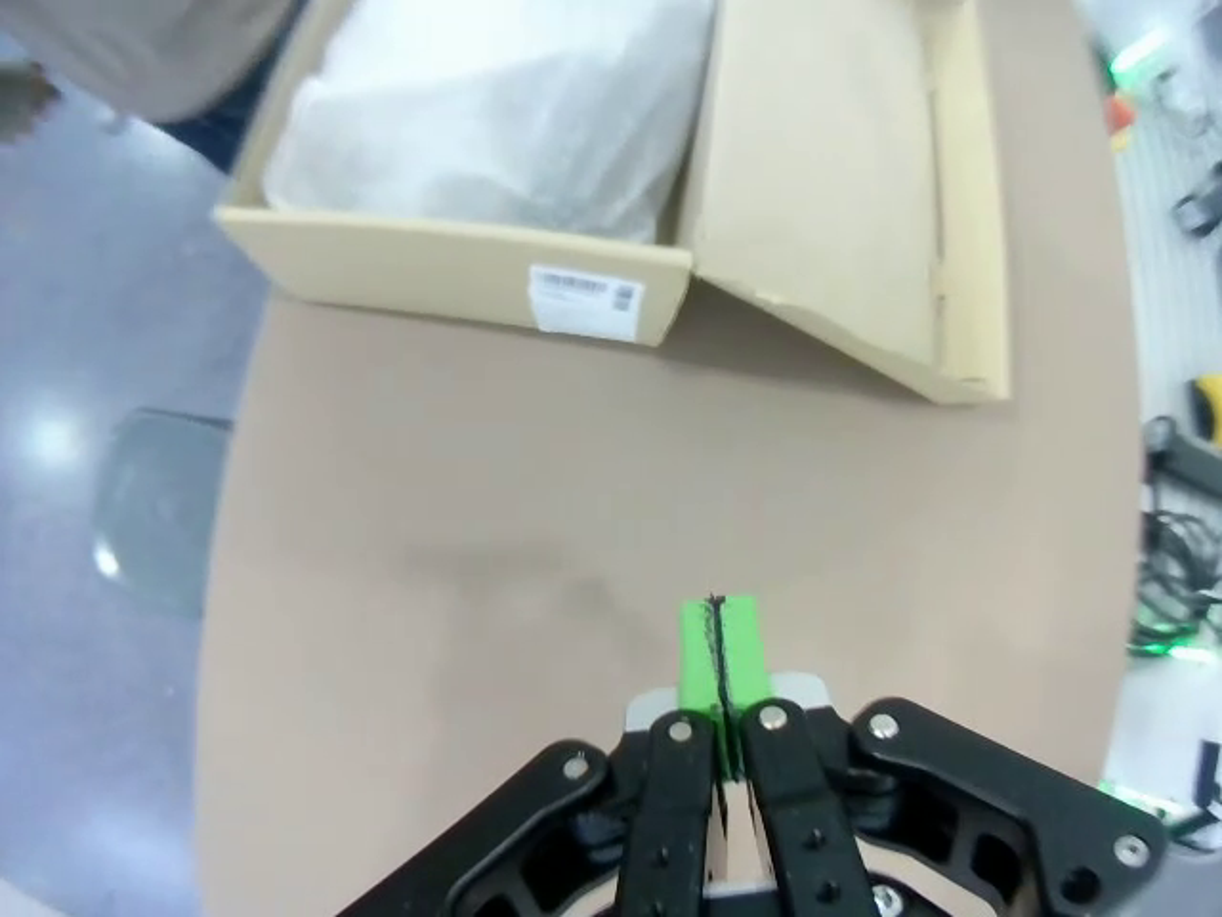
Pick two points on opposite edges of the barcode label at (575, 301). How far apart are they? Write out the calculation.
True size: about 5.2 cm
Edges: (530, 296), (640, 309)
Size in pixels = sqrt((640 - 530)^2 + (309 - 296)^2) = 111 px
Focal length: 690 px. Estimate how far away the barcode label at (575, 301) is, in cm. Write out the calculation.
Distance from the camera = focal length * true size / size in pixels = 690 * 5.2 / 111 = 32.3 cm
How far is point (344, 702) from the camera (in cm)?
34.8
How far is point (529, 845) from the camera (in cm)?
8.8
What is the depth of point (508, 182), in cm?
30.7
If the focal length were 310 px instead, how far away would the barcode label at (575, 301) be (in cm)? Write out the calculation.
Distance from the camera = focal length * true size / size in pixels = 310 * 5.2 / 111 = 14.5 cm
